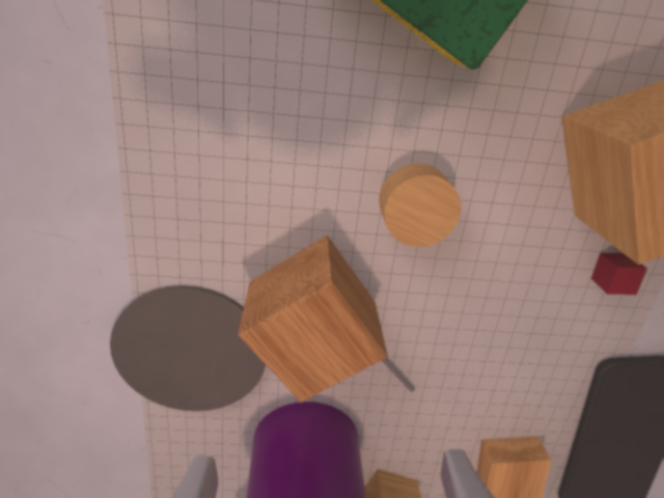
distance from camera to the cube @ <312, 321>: 22 centimetres
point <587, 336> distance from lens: 31 centimetres
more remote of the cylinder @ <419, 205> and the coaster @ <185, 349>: the coaster
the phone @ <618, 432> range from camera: 33 centimetres
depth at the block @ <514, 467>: 33 centimetres
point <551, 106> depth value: 24 centimetres
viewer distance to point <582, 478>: 36 centimetres
